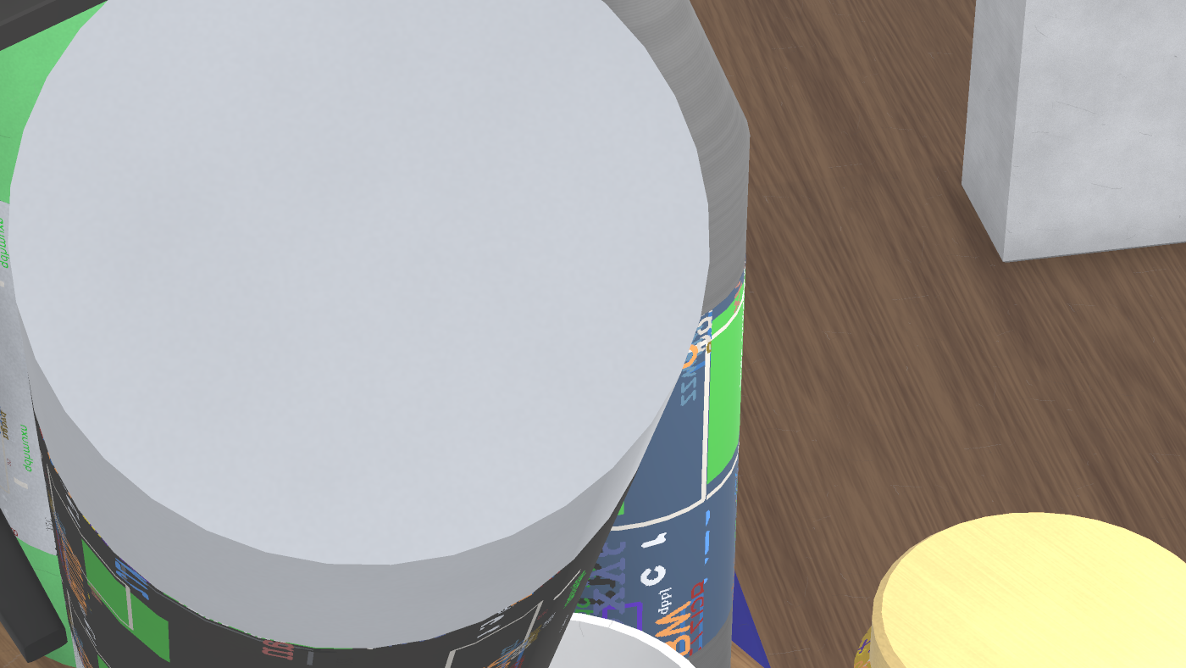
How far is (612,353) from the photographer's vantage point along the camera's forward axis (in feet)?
1.196

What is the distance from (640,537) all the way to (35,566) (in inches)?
7.24

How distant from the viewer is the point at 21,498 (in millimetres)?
928

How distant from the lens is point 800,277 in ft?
7.663

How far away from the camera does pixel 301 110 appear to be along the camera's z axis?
36.9 cm

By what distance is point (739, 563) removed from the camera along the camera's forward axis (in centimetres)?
208.0

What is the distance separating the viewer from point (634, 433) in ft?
1.187

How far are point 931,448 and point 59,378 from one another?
1842 mm

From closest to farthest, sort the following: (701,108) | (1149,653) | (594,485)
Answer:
(594,485), (1149,653), (701,108)

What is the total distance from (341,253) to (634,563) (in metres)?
0.512

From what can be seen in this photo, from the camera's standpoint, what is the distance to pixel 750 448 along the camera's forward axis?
2175 millimetres

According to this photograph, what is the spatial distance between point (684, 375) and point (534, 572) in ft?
1.508

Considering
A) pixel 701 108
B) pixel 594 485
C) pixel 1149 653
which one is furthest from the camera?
pixel 701 108

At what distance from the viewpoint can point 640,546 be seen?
2.846ft

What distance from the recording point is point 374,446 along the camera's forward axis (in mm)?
358

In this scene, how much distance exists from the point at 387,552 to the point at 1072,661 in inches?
15.71

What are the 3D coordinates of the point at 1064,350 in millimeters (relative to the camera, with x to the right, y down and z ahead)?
(316, 11, 2266)

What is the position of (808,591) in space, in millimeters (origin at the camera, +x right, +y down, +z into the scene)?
(131, 157, 2058)

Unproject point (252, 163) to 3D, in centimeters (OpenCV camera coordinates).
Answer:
(-3.7, -1.9, 36.7)

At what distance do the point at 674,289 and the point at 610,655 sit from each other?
481mm

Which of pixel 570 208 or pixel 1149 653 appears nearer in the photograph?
pixel 570 208
